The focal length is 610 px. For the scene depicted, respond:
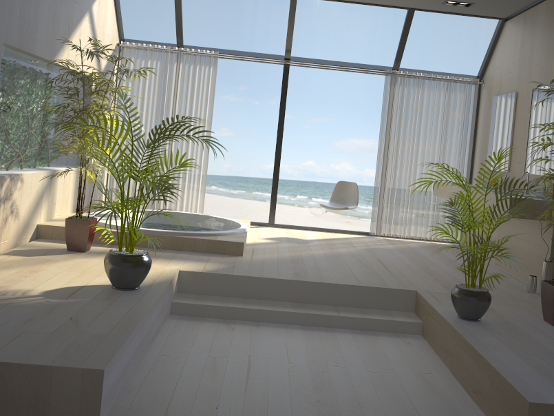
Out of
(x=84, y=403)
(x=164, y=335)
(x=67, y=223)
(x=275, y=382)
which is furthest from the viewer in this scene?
(x=67, y=223)

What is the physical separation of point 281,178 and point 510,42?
1161 centimetres

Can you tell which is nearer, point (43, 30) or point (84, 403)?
point (84, 403)

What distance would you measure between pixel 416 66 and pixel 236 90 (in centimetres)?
529

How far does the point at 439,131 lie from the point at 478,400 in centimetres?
476

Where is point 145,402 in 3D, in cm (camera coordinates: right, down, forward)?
(-62, 92, 301)

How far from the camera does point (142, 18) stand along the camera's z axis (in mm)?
16463

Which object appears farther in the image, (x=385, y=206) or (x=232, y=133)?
(x=232, y=133)

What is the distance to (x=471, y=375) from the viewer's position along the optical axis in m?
3.44

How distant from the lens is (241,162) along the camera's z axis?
1781cm

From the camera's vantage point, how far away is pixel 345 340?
423 centimetres

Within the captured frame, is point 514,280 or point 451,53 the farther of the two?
point 451,53

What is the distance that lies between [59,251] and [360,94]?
1373cm

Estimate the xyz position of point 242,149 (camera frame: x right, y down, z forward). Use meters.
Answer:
(-1.00, -1.70, 17.77)

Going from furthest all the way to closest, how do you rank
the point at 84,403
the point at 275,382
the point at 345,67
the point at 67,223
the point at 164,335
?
1. the point at 345,67
2. the point at 67,223
3. the point at 164,335
4. the point at 275,382
5. the point at 84,403

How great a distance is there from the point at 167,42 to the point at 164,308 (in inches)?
548

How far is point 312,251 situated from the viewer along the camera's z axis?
6131mm

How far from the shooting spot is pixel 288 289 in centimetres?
474

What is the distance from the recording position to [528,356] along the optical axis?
11.0 ft

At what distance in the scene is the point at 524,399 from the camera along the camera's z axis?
2748 mm

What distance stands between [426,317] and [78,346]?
2498mm

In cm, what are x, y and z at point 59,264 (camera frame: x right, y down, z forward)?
(-158, 40, 457)

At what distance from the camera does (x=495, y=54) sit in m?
7.10
